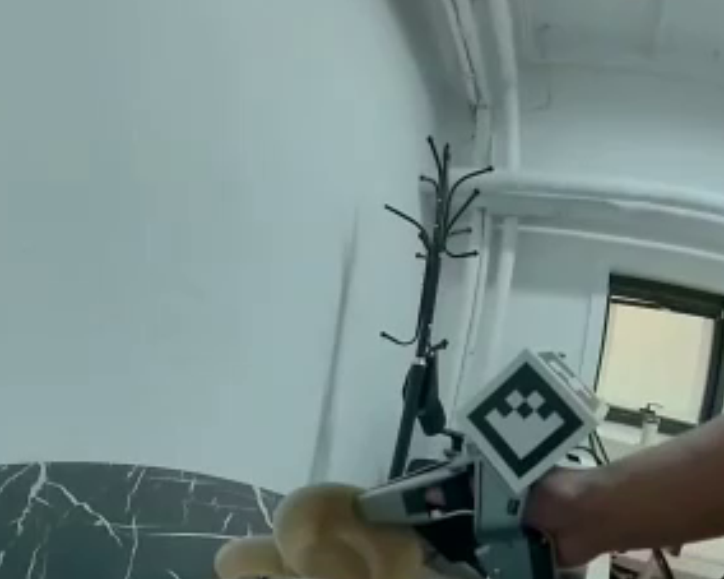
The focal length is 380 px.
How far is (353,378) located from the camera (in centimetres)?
160.5

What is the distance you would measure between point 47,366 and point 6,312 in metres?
0.114

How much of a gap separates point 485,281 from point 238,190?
1.844 m

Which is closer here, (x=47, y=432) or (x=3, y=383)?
(x=3, y=383)

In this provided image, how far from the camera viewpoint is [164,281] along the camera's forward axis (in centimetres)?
72.4

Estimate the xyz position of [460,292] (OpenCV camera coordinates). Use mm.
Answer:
(589, 6, 2418)

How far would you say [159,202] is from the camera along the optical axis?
71.1 centimetres

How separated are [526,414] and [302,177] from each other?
107.9 centimetres

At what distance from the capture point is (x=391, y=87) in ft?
6.118

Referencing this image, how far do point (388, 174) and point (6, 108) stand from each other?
5.112 ft

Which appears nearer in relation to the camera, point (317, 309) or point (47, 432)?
point (47, 432)

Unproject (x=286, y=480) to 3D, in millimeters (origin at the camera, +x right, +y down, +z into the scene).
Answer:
(-235, 647, 1187)

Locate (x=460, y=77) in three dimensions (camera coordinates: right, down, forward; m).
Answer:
(0.682, -1.395, 2.589)

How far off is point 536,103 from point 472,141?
1.658ft

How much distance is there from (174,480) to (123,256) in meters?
0.424

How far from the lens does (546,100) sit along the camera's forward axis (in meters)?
2.511

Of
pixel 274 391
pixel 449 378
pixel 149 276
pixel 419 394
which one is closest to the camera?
pixel 149 276

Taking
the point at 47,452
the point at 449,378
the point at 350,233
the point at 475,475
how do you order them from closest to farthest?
the point at 475,475 < the point at 47,452 < the point at 350,233 < the point at 449,378

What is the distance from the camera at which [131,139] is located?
647 mm

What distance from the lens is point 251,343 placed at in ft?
3.240

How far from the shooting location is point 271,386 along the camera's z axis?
108.5 centimetres

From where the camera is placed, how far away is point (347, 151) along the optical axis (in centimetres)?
146.0

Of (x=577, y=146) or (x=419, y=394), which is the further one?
(x=577, y=146)
